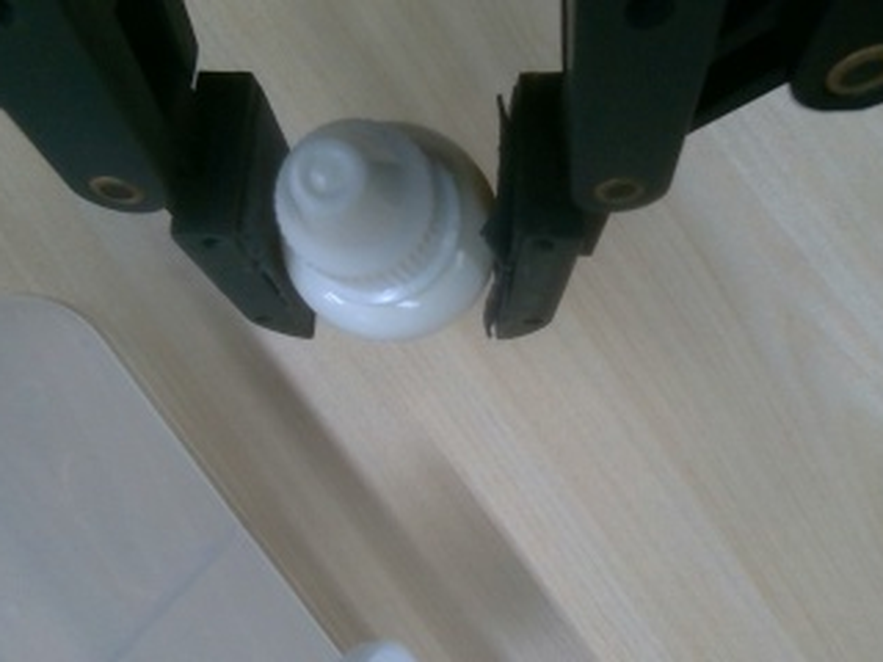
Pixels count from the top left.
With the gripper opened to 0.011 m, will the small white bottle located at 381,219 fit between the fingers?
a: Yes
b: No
b: No
